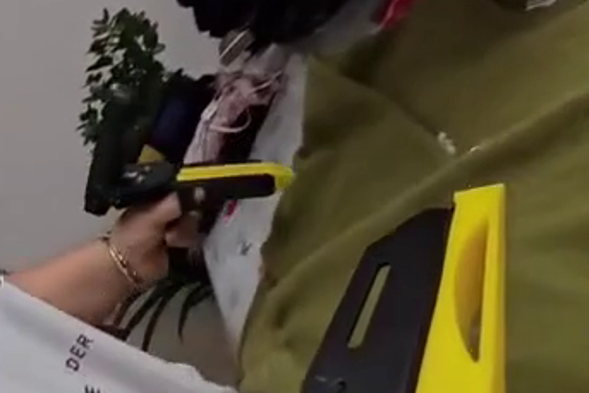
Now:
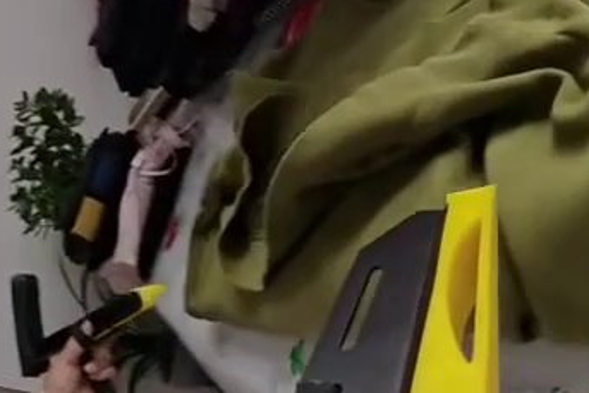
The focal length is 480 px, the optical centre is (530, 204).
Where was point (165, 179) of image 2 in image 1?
[236, 138]
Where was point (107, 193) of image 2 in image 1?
[170, 143]
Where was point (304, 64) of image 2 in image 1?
[396, 68]
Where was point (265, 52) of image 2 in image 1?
[359, 24]
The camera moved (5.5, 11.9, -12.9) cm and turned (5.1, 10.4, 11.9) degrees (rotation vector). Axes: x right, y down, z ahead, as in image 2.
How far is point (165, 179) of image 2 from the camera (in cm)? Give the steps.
Match in image 1: (236, 138)
Lens distortion: too large to triangulate
Estimated depth: about 79.8 cm
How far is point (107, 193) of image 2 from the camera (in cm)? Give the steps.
Match in image 1: (170, 143)
Lens distortion: too large to triangulate
Estimated depth: about 71.2 cm
